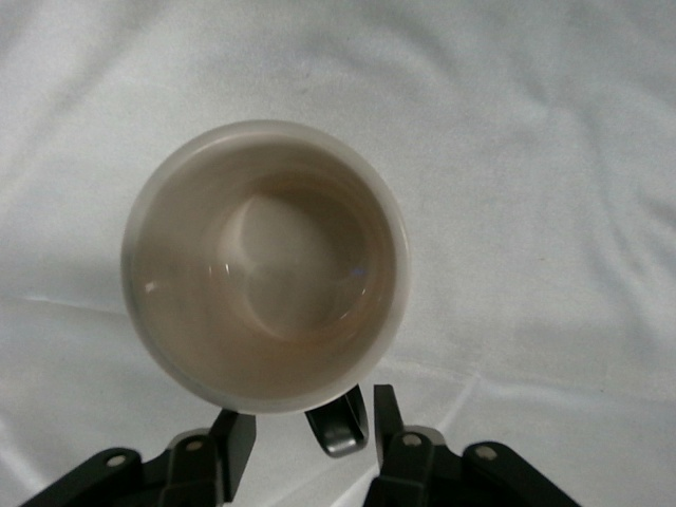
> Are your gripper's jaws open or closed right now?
They are open.
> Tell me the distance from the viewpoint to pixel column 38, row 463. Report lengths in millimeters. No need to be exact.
270 millimetres.
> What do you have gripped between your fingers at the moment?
Nothing is gripped; a black handle is near the fingers.
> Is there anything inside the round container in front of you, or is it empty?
It looks empty.
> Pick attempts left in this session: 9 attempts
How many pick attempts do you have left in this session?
I have 9 attempts left.
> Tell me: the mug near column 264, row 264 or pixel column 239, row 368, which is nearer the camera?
Pixel column 239, row 368.
